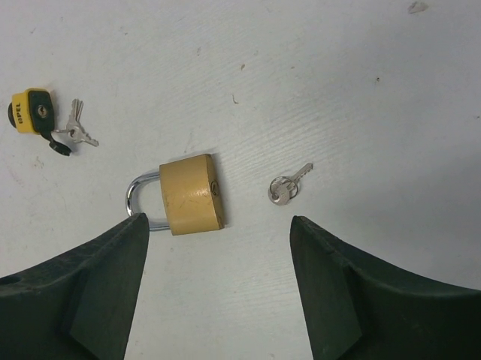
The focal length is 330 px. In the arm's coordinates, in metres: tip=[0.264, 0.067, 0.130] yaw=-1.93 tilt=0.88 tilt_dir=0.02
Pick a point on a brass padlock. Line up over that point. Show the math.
Brass padlock: pixel (190, 190)
Where the gripper would land: (284, 190)
Offset right in the image: about -0.077 m
Offset up in the image: about -0.001 m
Image right, in the arm's axes = (cos(yaw), sin(yaw)) = (cos(-1.93), sin(-1.93)) = (-0.352, -0.936)
Image up, in the arm's axes = (-sin(yaw), cos(yaw)) = (0.936, -0.352)
Move = offset right * image right + offset up * image up = -0.077 * (-0.352, -0.936) + (-0.001) * (0.936, -0.352) = (0.026, 0.072) m
New position = tip + move = (0.264, 0.067) + (0.026, 0.072) = (0.290, 0.139) m
Length of the move = sqrt(0.026^2 + 0.072^2) = 0.077 m
Lined up before moving (within 0.02 m)? 0.077 >= 0.02, so no
